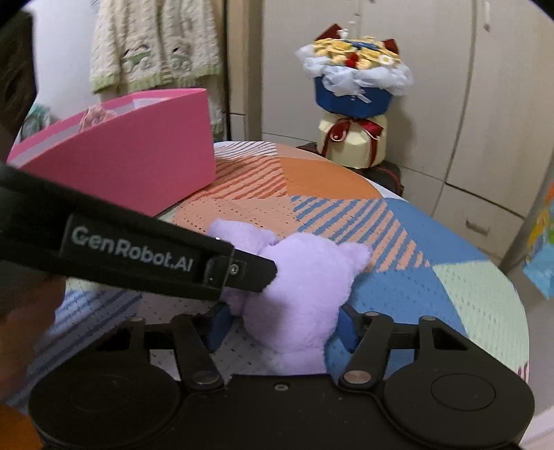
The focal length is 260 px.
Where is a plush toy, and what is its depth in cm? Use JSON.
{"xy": [305, 287], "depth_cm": 13.4}
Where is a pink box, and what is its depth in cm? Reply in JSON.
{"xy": [139, 166], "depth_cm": 20.1}
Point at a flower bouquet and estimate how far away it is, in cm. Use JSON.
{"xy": [353, 69], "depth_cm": 43.8}
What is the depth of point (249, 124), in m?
1.121
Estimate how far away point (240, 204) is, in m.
0.265
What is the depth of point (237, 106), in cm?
107.1
